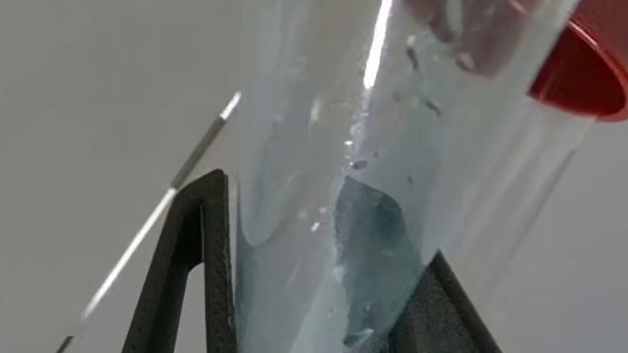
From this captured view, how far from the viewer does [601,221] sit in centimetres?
44.7

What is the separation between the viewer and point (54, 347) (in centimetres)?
40.6

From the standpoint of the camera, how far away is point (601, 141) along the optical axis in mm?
441

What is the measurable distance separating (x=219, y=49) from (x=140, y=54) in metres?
0.041

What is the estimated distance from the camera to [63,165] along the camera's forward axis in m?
0.396

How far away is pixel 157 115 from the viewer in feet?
1.316

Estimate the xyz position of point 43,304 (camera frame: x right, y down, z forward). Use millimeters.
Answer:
(-147, 70, 403)

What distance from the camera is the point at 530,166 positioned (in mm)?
436

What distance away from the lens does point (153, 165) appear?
0.403 m

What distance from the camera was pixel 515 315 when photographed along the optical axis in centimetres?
44.6

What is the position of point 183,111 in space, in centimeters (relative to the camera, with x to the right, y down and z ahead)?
(-7.0, -3.4, 40.3)

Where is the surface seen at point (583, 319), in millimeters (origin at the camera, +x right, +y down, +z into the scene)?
(151, 82, 452)

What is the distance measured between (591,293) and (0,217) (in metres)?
0.330

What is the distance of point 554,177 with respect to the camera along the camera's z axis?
0.440 metres
